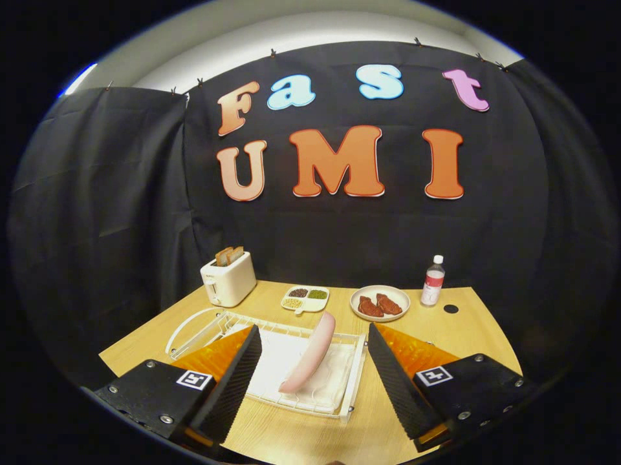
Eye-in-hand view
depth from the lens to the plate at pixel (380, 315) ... 537 mm
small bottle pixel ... (433, 280)
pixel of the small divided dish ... (306, 298)
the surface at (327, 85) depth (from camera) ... 625 mm
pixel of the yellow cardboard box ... no yellow cardboard box in view
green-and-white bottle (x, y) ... no green-and-white bottle visible
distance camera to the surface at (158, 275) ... 836 mm
